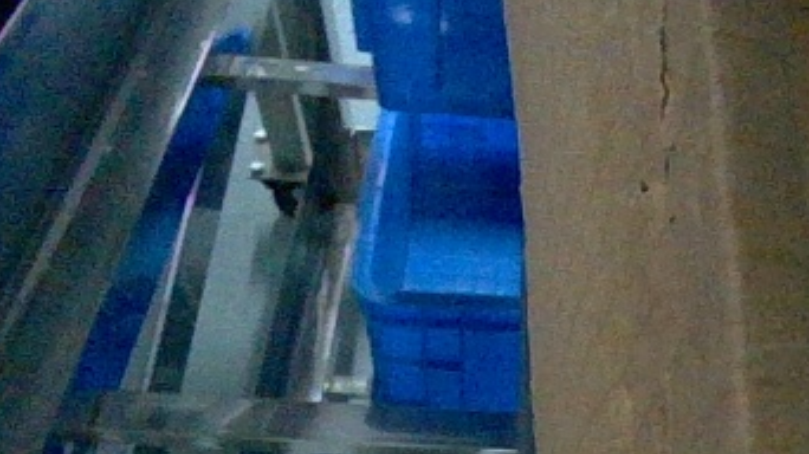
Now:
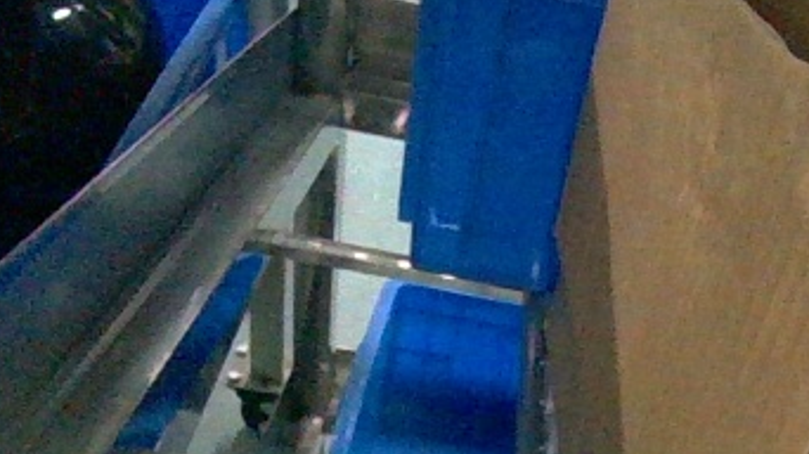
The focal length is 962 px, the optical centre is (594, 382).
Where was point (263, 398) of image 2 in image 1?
[292, 186]
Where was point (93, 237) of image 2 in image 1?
out of view
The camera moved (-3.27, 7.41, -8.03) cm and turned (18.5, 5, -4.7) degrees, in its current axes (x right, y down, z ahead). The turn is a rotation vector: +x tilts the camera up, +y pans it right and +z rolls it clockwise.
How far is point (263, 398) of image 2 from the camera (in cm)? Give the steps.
Same point in image 1: (292, 186)
Lens distortion: small
Corrected for the turn = (292, 186) rotated by (-18.5, -5, 4.7) degrees = (207, 471)
Disparity in y = 471 - 398 = 73 px
Pixels from centre = 471 - 382 = 89 px
Depth = (focal length * move down - pixels from centre * move ahead) / disparity = (962 * 7.41 - 89 * (-8.03)) / 73 = (7128.42 - (-714.67)) / 73 = 7843.09 / 73 = 107.4 cm
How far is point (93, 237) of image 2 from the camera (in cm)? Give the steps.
Same point in image 1: out of view, so can't triangulate
Estimated depth ~ 41.5 cm
